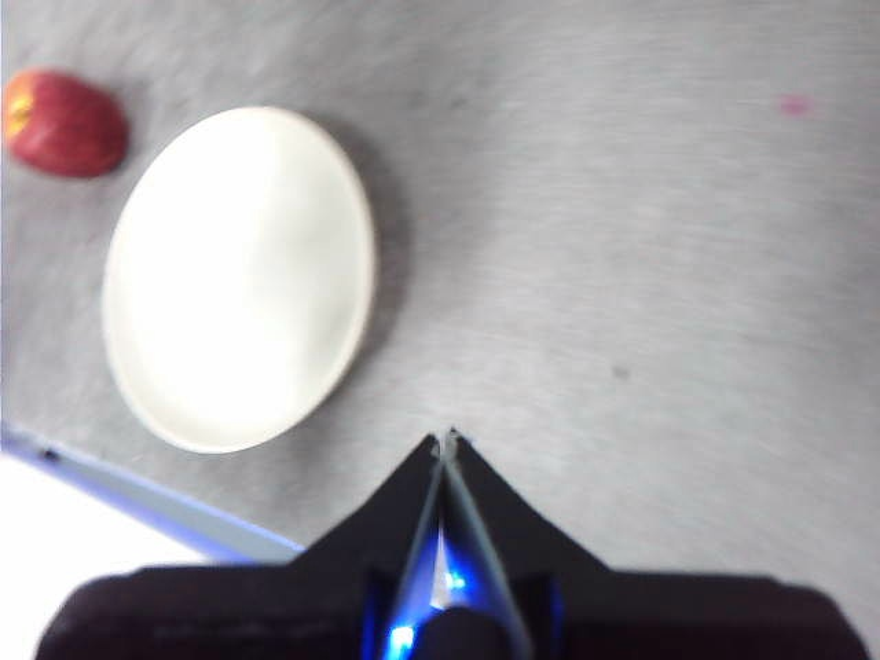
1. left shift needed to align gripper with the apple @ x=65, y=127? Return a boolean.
true
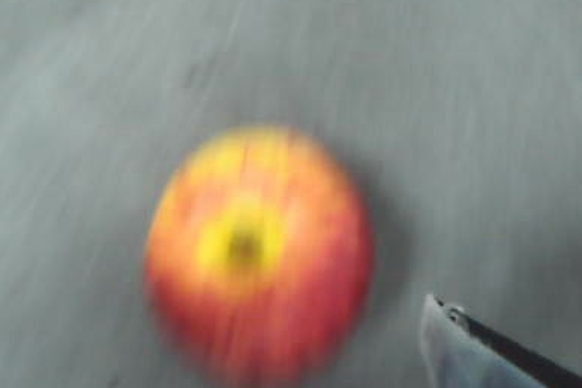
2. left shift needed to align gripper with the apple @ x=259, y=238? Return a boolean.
false
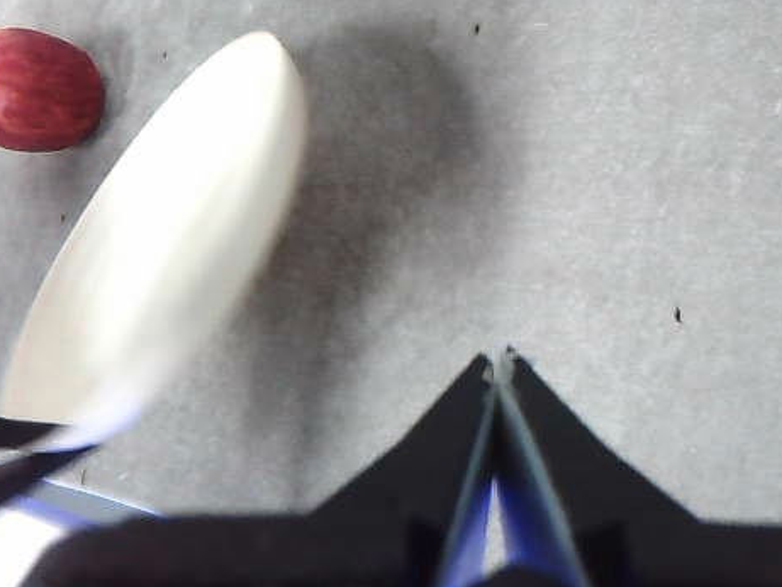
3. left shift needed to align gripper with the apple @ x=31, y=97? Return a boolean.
true
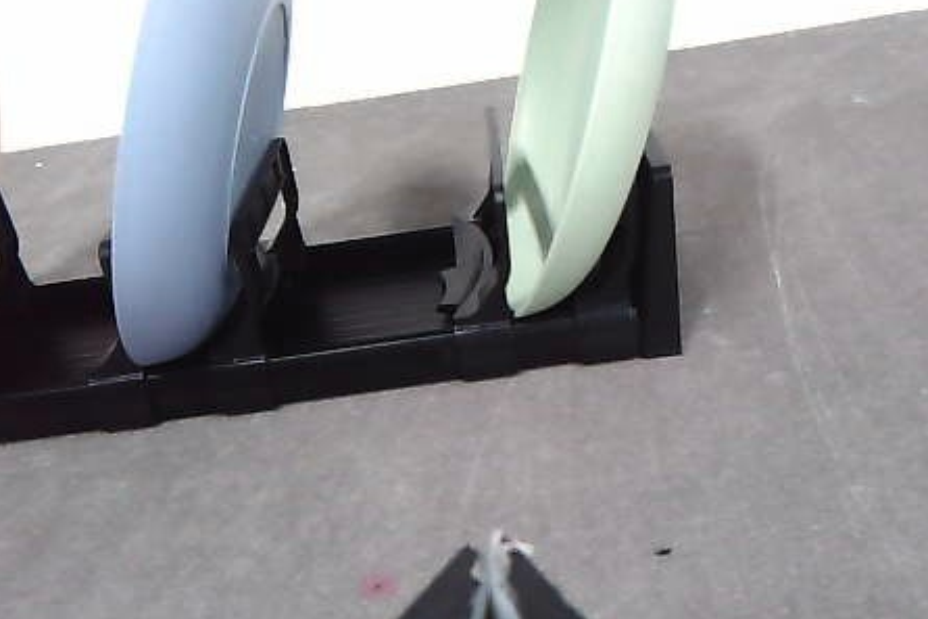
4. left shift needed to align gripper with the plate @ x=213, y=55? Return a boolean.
true
